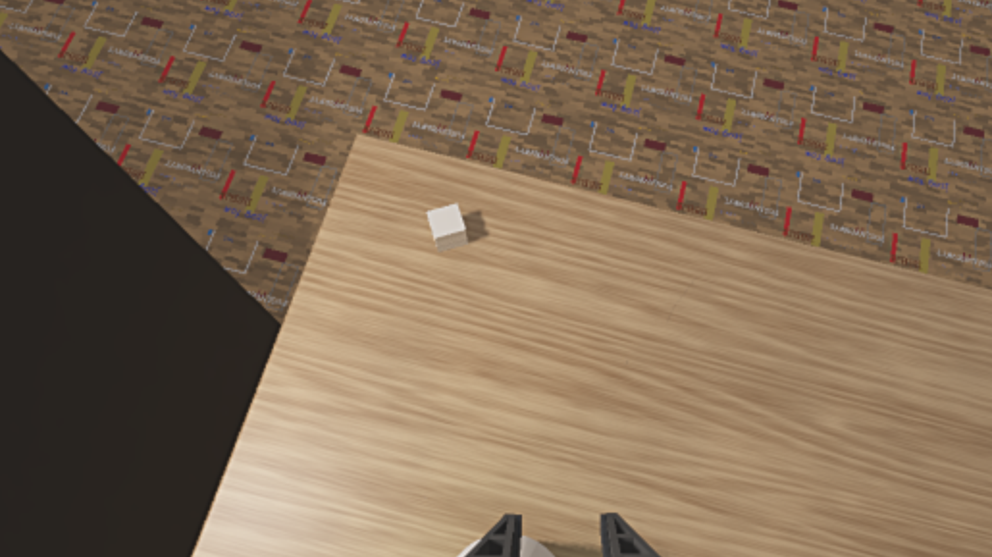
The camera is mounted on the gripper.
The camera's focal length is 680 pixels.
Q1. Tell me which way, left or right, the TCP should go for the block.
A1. From what I can see, left.

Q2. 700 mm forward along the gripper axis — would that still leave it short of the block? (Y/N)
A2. N

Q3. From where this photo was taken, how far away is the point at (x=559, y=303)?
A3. It's roughly 487 mm from the lens.

